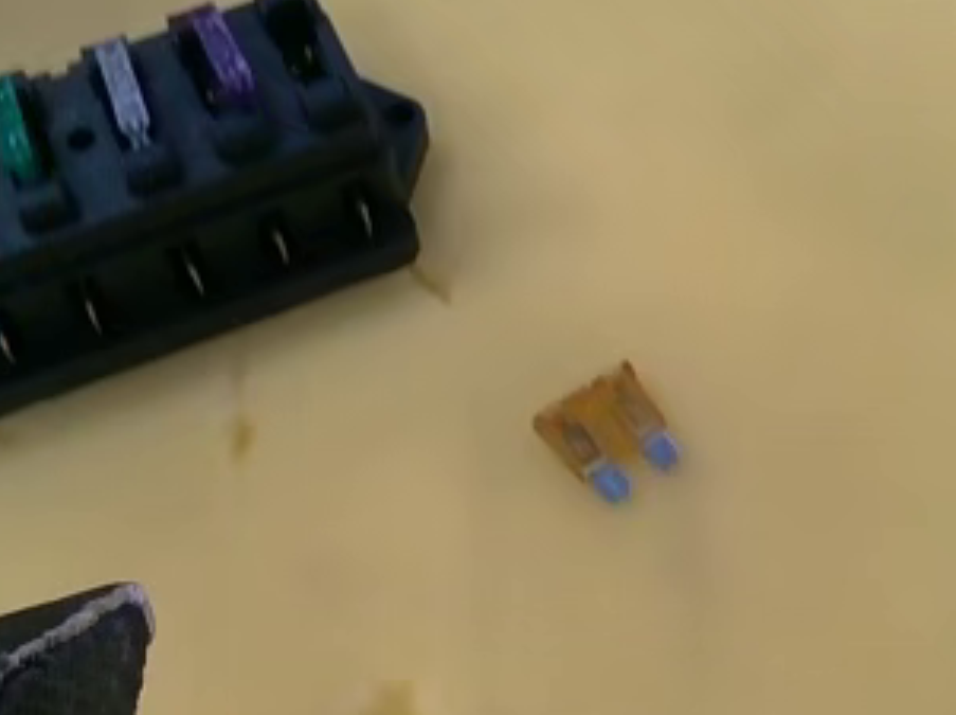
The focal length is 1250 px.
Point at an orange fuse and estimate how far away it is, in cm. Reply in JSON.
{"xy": [605, 430], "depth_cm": 19.4}
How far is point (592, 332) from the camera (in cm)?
20.4
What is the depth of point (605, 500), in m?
0.192
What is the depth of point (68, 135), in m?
0.195
